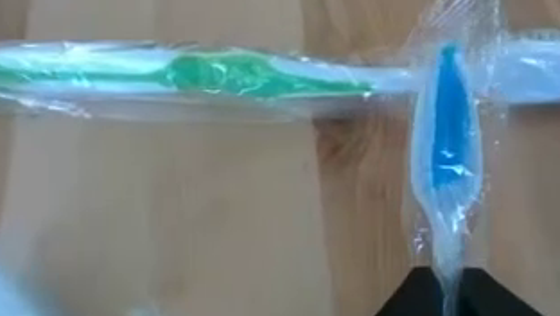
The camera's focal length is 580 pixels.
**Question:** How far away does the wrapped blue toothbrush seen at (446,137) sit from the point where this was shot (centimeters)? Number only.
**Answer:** 11.7

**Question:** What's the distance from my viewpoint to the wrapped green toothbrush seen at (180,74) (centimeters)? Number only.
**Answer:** 15.9

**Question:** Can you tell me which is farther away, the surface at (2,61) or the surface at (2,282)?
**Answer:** surface at (2,61)

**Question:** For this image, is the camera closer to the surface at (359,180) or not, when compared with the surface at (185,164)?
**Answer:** Yes

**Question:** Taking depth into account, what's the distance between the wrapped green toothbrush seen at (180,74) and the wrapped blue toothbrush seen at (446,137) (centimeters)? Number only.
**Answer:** 7.4

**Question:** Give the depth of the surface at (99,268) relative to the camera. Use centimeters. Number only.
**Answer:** 14.9

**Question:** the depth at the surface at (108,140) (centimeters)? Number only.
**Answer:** 16.6

